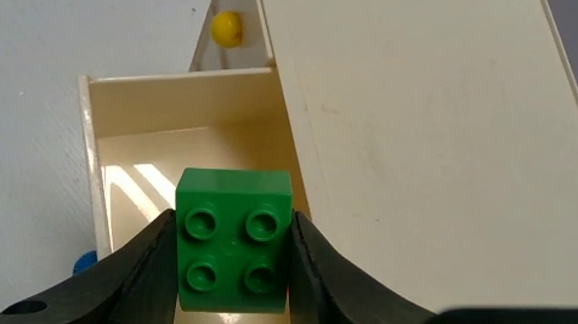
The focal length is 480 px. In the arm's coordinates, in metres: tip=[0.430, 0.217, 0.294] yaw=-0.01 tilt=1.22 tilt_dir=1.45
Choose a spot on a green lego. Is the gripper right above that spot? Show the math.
Green lego: pixel (234, 215)
Going straight down, the gripper lands at: (235, 221)
Error right in the image ≈ -0.004 m
Error up in the image ≈ -0.002 m
Image right, in the arm's axes = (cos(yaw), sin(yaw)) = (cos(-0.01), sin(-0.01)) = (1.000, -0.010)
Image up, in the arm's axes = (-sin(yaw), cos(yaw)) = (0.010, 1.000)
Move = error right × image right + error up × image up = -0.004 × (1.000, -0.010) + (-0.002) × (0.010, 1.000) = (-0.004, -0.002) m
Goal = tip + move = (0.430, 0.217) + (-0.004, -0.002) = (0.426, 0.215) m
Length of the move = √((-0.004)² + (-0.002)²) = 0.004 m
Lined up (within 0.02 m)? 0.004 < 0.02, so yes
